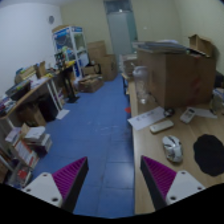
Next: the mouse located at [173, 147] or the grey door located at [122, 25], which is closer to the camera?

the mouse

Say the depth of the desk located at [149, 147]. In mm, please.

427 mm

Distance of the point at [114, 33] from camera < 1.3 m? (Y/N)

N

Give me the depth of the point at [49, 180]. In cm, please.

8.0 cm

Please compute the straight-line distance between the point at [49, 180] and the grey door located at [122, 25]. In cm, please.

402.6 cm

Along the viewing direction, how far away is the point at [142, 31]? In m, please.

2.937 m

